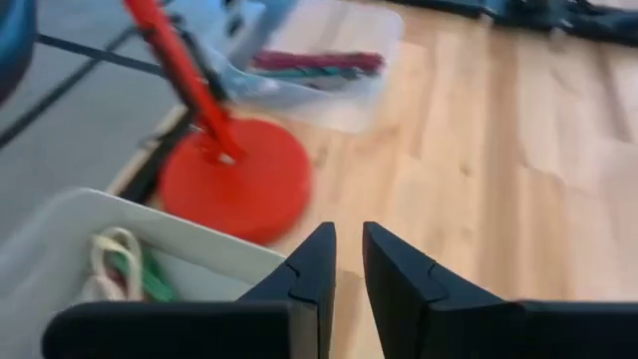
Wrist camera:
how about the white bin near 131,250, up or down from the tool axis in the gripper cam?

down

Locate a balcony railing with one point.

I can't answer that: there isn't a balcony railing in the photo.

